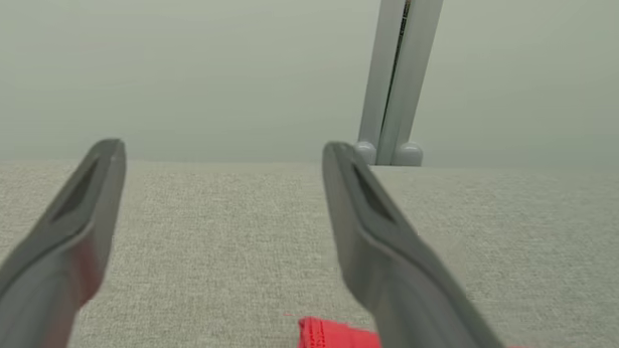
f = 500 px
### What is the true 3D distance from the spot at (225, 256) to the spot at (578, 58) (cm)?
~62.2 cm

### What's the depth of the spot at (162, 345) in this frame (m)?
~0.241 m

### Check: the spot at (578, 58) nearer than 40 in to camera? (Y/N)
Y

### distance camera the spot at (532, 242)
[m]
~0.356 m

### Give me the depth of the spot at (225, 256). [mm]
~300 mm

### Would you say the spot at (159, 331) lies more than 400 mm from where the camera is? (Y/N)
N

